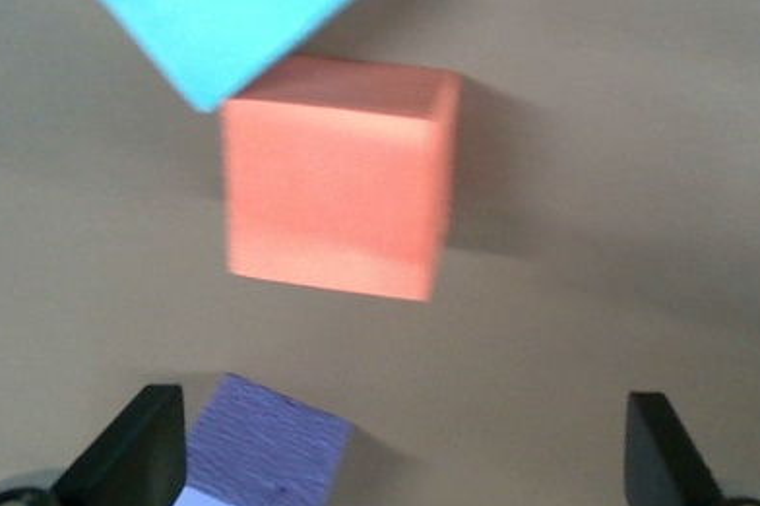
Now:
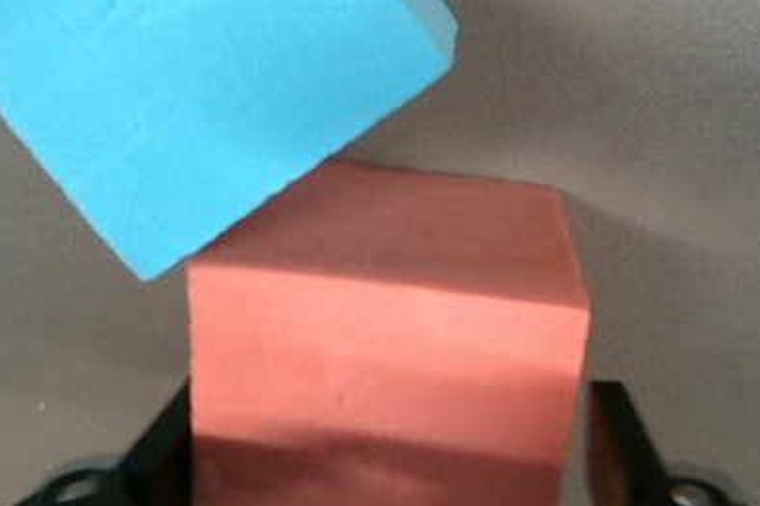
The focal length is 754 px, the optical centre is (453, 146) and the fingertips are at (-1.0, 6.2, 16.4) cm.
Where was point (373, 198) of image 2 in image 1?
[338, 74]
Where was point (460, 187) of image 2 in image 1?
[394, 70]
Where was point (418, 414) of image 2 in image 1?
[345, 180]
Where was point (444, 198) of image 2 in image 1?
[382, 75]
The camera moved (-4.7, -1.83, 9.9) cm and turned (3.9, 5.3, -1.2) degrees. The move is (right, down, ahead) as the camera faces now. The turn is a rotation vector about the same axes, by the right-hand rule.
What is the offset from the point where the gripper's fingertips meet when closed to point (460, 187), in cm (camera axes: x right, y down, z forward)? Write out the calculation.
Match in image 1: (394, 70)
Lens distortion: small
With the camera's turn undone = (394, 70) rotated by (-3.9, -5.3, 1.2) degrees = (325, 119)
Disparity in x = 325 - 460 = -135 px
Pixels from centre = 325 - 453 = -128 px
Depth = (focal length × move right - pixels from centre × move ahead) / disparity = (754 × (-4.7) - (-128) × 9.9) / (-135) = (-3543.8 - (-1267.2)) / (-135) = -2276.6 / (-135) = 16.9 cm
Right of the camera = (x - centre x) × depth / focal length = (460 - 453) × 16.9 / 754 = 0.2 cm
Down from the camera = (y - centre y) × depth / focal length = (187 - 146) × 16.9 / 754 = 0.9 cm
From the fingertips = (right, down, depth) - fingertips = (0.2, 0.9, 16.9) - (-1.0, 6.2, 16.4) = (1.2, -5.3, 0.5) cm
Between the fingers? no
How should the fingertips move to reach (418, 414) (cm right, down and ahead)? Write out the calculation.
Match in image 1: (345, 180)
Lens distortion: small
With the camera's turn undone = (345, 180) rotated by (-3.9, -5.3, 1.2) degrees = (271, 230)
Disparity in y = 230 - 414 = -184 px
Pixels from centre = 230 - 146 = 84 px
Depth = (focal length × move down - pixels from centre × move ahead) / disparity = (754 × (-1.83) - 84 × 9.9) / (-184) = (-1379.82 - 831.6) / (-184) = -2211.42 / (-184) = 12.0 cm
Right of the camera = (x - centre x) × depth / focal length = (418 - 453) × 12.0 / 754 = -0.6 cm
Down from the camera = (y - centre y) × depth / focal length = (414 - 146) × 12.0 / 754 = 4.3 cm
From the fingertips = (right, down, depth) - fingertips = (-0.6, 4.3, 12.0) - (-1.0, 6.2, 16.4) = (0.4, -1.9, -4.4) cm
Between the fingers? no
